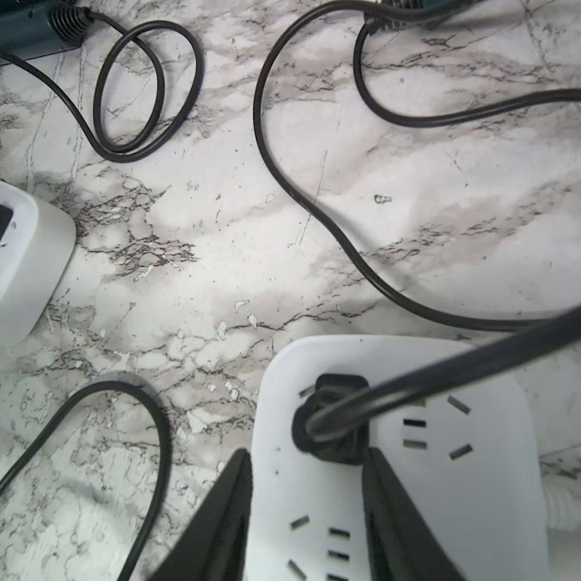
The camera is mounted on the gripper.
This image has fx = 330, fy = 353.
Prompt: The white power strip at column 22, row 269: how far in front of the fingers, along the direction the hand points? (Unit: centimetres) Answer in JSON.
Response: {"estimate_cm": 12.7}

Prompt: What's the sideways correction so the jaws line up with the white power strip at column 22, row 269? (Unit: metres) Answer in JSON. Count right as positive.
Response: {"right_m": -0.184}

